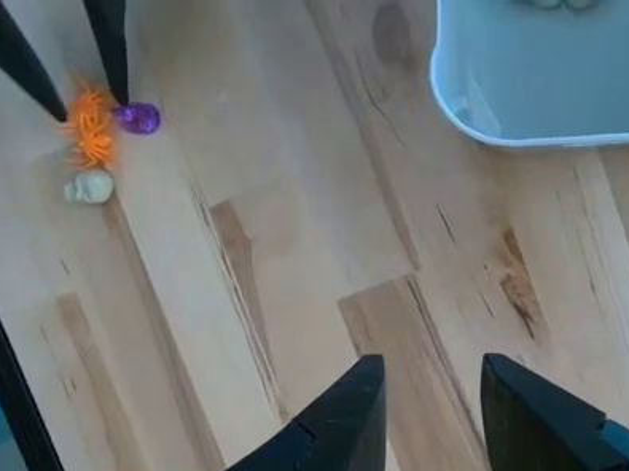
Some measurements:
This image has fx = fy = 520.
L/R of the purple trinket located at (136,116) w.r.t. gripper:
left
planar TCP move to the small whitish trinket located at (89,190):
left: 15.6 cm; up: 1.3 cm
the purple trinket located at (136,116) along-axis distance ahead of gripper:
16.6 cm
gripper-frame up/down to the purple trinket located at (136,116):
up: 4.6 cm
